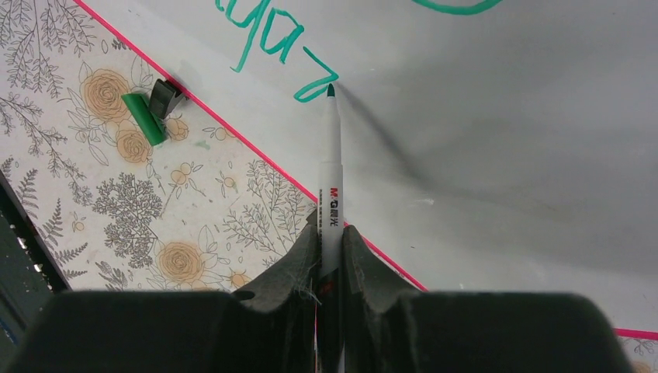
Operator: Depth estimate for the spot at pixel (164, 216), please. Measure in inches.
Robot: 11.2 inches or so.
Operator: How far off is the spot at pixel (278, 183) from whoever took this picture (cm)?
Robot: The spot at pixel (278, 183) sits about 27.5 centimeters away.
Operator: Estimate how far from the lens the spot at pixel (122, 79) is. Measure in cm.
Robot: The depth is 25.5 centimeters.
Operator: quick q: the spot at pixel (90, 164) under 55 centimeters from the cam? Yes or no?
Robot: Yes.
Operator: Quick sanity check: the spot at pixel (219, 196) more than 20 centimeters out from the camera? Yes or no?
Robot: Yes.
